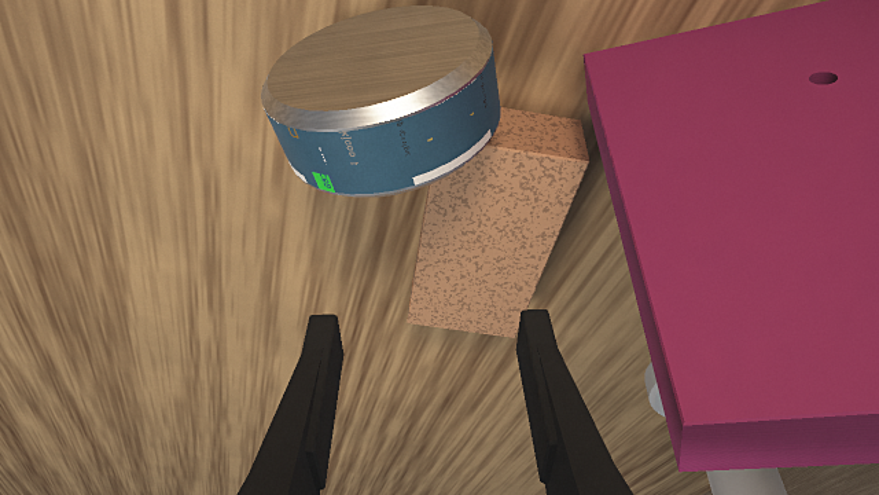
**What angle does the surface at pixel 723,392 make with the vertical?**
0°

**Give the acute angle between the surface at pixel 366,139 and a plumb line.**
88°

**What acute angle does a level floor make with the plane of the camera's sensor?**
45°

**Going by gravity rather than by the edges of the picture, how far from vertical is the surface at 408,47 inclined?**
0°

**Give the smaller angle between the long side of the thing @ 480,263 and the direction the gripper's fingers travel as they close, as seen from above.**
82°

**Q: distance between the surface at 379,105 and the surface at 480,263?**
131 mm

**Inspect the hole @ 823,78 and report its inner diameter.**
8 mm

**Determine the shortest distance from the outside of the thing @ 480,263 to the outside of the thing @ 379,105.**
10 mm

